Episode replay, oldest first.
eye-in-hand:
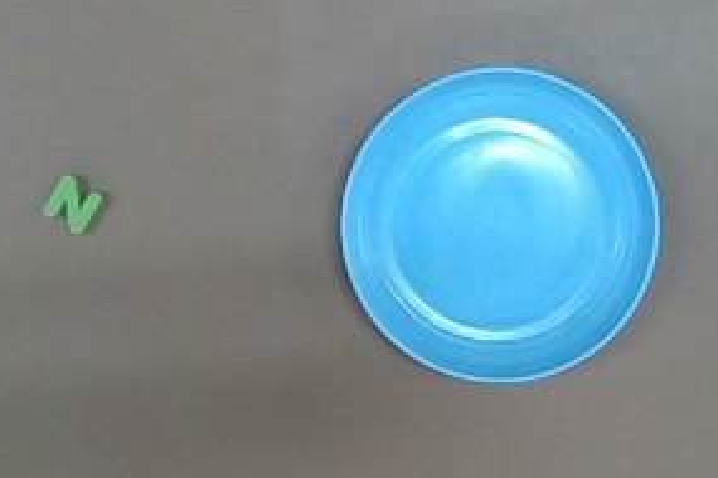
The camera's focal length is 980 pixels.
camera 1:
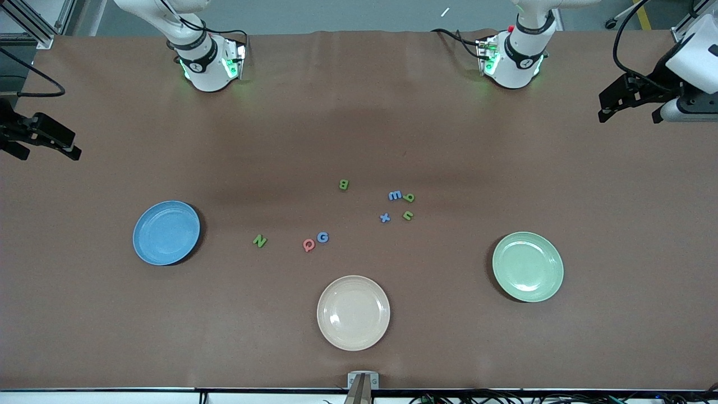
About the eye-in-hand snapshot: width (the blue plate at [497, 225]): 19.9 cm
